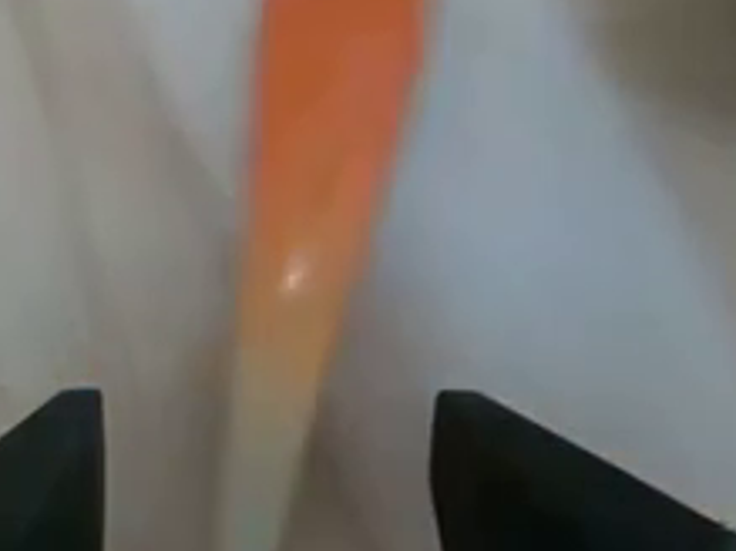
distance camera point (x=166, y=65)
Roughly 11.9 centimetres from the viewpoint.
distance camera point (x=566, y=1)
Roughly 12.2 centimetres from the viewpoint.
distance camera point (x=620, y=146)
Roughly 12.1 centimetres from the viewpoint.
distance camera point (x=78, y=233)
Roughly 11.7 centimetres from the viewpoint.
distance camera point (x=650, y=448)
Roughly 11.9 centimetres from the viewpoint.
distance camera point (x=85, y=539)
Roughly 9.0 centimetres from the viewpoint.
